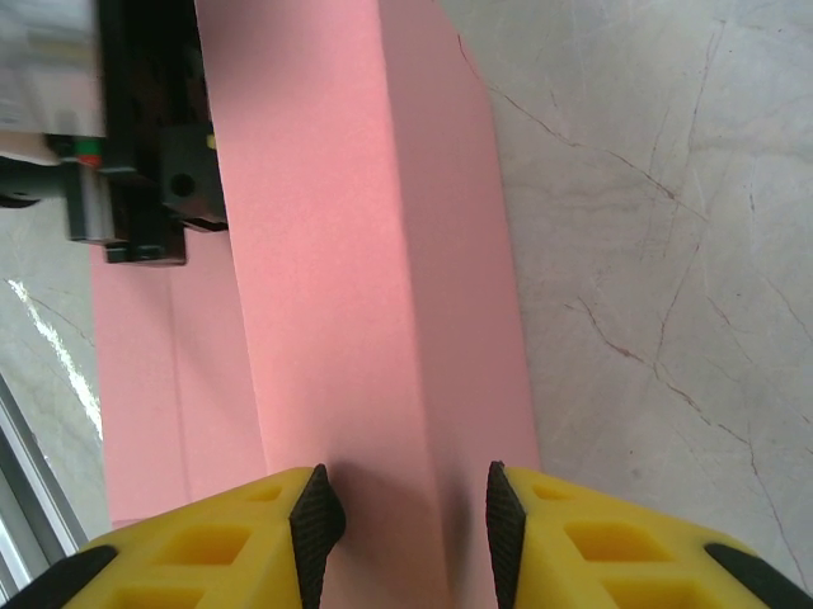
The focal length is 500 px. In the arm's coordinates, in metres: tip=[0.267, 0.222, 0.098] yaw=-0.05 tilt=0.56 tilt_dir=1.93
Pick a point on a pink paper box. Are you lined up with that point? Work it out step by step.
Pink paper box: at (330, 254)
Spot straight below the gripper: (412, 488)
Error right in the image ≈ -0.017 m
Error up in the image ≈ 0.046 m
Image right, in the arm's axes = (cos(yaw), sin(yaw)) = (cos(-0.05), sin(-0.05)) = (0.999, -0.050)
Image up, in the arm's axes = (-sin(yaw), cos(yaw)) = (0.050, 0.999)
Move = error right × image right + error up × image up = -0.017 × (0.999, -0.050) + 0.046 × (0.050, 0.999) = (-0.015, 0.047) m
New position = tip + move = (0.267, 0.222) + (-0.015, 0.047) = (0.252, 0.269) m
Distance to move = √((-0.015)² + 0.047²) = 0.049 m
Lined up (within 0.02 m)? 0.049 ≥ 0.02, so no
